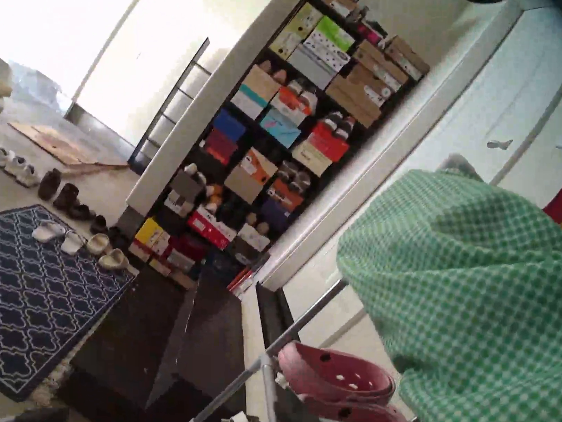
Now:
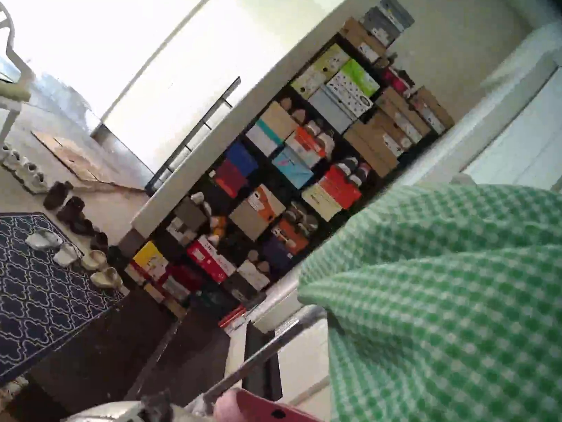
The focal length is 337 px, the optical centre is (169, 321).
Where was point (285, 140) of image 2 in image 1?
[269, 101]
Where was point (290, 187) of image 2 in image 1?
[280, 147]
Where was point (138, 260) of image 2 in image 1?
[141, 237]
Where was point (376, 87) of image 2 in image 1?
[352, 41]
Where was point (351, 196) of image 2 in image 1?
[340, 149]
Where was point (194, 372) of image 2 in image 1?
[215, 337]
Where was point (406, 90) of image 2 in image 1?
[380, 41]
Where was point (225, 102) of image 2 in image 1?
[197, 65]
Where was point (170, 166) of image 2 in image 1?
[150, 137]
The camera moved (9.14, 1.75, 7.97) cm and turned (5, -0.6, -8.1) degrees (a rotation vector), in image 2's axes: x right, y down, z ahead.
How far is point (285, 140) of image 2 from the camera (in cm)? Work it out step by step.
Match in image 1: (269, 101)
Lens distortion: too large to triangulate
Depth ≈ 162.5 cm
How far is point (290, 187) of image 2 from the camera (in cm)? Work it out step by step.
Match in image 1: (280, 147)
Lens distortion: too large to triangulate
Depth ≈ 170.3 cm
